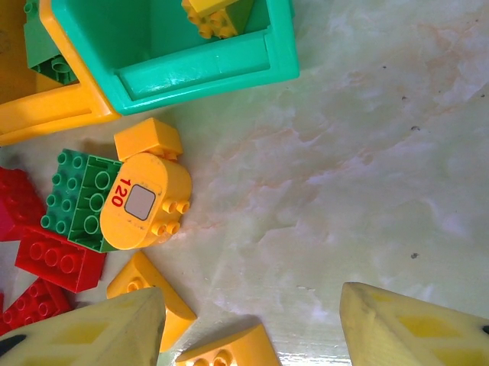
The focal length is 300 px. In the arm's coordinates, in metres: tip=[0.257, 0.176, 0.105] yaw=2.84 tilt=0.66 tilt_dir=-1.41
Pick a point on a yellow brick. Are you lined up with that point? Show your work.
Yellow brick: pixel (216, 15)
Where the gripper would land if it went straight down: (302, 262)
Error right in the picture ≈ -0.038 m
Error up in the picture ≈ 0.152 m
Picture right, in the arm's axes = (cos(yaw), sin(yaw)) = (cos(2.84), sin(2.84)) = (-0.955, 0.297)
Picture up, in the arm's axes = (-sin(yaw), cos(yaw)) = (-0.297, -0.955)
Move = error right × picture right + error up × picture up = -0.038 × (-0.955, 0.297) + 0.152 × (-0.297, -0.955) = (-0.009, -0.156) m
Target = tip + move = (0.257, 0.176) + (-0.009, -0.156) = (0.248, 0.020) m
Length of the move = √((-0.009)² + (-0.156)²) = 0.156 m
Lined up (within 0.02 m)? 0.156 ≥ 0.02, so no
